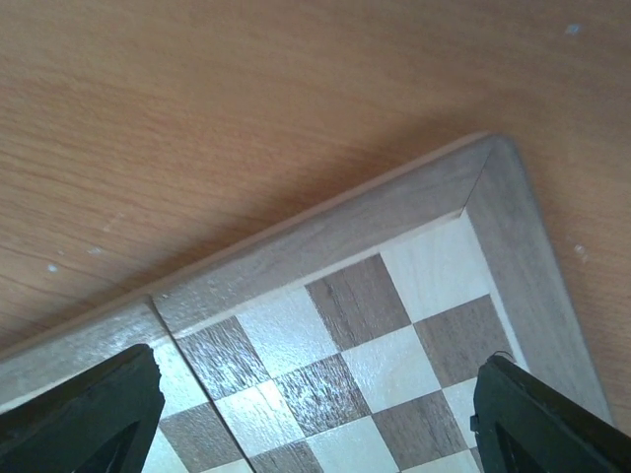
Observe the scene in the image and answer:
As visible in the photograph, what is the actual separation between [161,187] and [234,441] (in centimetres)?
11.3

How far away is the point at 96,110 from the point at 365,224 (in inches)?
4.77

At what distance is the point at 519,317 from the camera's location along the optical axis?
0.460 ft

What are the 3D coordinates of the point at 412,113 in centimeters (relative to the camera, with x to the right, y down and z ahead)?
(3.7, -4.7, 14.9)

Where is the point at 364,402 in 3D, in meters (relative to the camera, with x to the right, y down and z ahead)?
(0.019, 0.067, 0.154)

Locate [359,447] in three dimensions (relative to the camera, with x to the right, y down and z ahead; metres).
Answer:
(0.018, 0.088, 0.159)

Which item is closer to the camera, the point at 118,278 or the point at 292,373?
the point at 292,373

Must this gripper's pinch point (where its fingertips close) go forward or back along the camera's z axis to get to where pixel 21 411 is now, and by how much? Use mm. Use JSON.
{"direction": "back", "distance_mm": 36}

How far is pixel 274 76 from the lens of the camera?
15.0 centimetres

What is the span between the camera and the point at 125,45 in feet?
0.498

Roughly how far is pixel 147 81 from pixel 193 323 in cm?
9.9

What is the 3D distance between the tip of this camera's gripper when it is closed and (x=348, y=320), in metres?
0.051

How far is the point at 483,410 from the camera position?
0.088m

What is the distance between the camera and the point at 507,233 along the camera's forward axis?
0.133 metres

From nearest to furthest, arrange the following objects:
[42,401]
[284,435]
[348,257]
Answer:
[42,401] → [348,257] → [284,435]

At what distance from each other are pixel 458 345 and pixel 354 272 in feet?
0.160

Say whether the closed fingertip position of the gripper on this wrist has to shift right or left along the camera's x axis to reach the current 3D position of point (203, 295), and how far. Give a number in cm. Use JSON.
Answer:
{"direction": "left", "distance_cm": 4.4}

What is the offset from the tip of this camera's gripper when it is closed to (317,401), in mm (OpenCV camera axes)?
(0, 33, 60)

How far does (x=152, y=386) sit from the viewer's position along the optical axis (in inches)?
3.47

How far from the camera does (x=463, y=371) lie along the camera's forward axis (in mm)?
147

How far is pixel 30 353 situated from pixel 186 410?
0.071 meters

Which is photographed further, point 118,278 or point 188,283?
point 118,278

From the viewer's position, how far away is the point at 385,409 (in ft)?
0.505

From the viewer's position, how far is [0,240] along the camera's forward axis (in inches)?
7.00

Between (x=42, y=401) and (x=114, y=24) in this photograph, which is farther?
(x=114, y=24)

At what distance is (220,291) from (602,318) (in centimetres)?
16.0

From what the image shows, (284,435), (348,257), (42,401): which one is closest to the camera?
(42,401)
